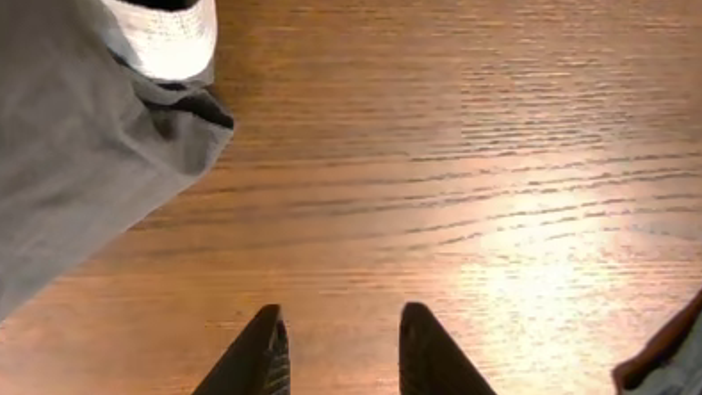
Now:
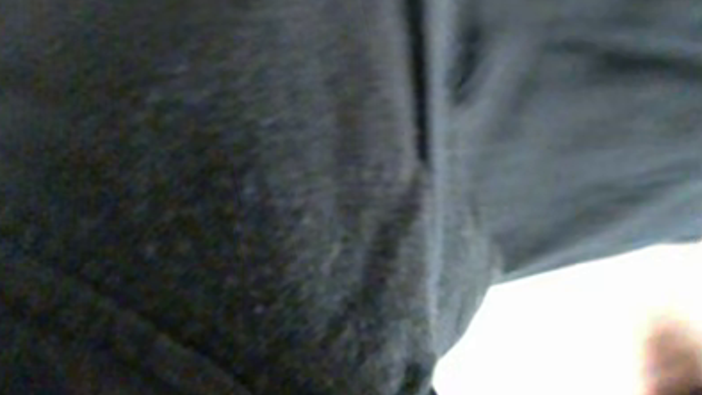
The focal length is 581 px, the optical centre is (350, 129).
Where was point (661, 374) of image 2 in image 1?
out of view
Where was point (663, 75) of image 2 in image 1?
out of view
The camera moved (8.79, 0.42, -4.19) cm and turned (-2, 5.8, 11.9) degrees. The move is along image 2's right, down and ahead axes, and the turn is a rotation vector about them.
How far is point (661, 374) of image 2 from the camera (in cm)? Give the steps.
Same point in image 1: out of view, so can't triangulate
Estimated depth ≈ 44.1 cm
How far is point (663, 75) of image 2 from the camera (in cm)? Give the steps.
Same point in image 1: out of view, so can't triangulate
Estimated depth ≈ 30.4 cm
